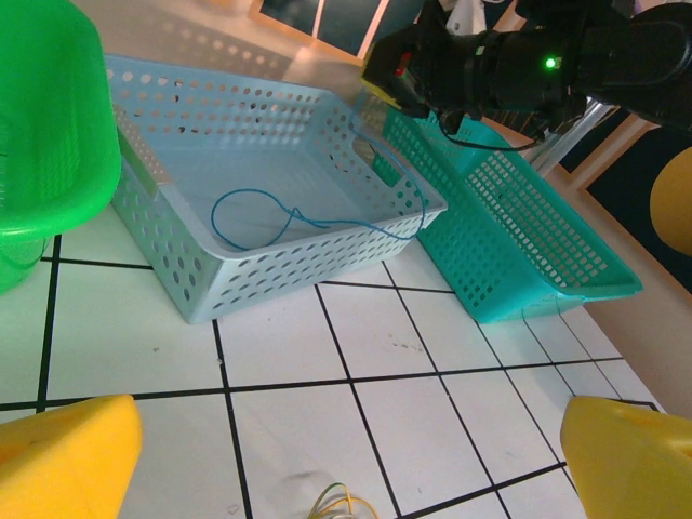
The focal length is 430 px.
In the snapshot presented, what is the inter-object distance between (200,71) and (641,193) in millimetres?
685

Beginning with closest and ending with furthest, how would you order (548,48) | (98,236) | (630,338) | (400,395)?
(548,48)
(98,236)
(400,395)
(630,338)

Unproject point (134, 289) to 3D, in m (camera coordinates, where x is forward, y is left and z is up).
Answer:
(0.292, 0.144, -0.019)

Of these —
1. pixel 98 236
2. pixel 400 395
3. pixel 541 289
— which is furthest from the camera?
pixel 541 289

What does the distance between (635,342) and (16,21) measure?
836 mm

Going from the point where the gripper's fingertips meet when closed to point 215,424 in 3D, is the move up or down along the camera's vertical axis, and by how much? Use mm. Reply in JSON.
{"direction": "down", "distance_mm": 64}

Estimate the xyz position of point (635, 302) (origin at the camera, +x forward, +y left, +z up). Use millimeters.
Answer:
(672, -462, -64)

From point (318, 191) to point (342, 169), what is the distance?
5.1 centimetres

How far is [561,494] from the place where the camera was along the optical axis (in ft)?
1.195

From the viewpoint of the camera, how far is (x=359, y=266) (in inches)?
16.81

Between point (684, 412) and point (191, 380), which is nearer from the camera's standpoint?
point (191, 380)

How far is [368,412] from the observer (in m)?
0.321

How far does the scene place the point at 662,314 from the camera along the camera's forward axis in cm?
64.1

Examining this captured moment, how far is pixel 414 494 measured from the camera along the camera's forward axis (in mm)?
294

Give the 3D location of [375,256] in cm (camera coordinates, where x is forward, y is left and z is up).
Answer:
(43.3, -3.2, 0.5)

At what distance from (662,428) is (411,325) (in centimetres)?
34.5

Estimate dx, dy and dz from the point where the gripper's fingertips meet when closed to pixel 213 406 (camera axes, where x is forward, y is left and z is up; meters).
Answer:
(0.171, 0.083, -0.055)

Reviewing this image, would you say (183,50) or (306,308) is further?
(183,50)

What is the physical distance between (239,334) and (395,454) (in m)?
0.142

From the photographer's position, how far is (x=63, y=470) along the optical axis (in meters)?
0.070

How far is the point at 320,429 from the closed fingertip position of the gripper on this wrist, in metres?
0.214

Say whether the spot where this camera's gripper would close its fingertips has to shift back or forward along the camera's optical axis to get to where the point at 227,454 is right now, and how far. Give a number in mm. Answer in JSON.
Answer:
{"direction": "forward", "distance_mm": 156}

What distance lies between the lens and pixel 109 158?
0.224 meters

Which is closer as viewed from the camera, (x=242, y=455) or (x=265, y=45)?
(x=242, y=455)

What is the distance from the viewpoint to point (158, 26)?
45.9 centimetres

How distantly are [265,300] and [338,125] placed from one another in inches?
10.44

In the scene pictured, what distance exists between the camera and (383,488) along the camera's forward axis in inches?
11.22
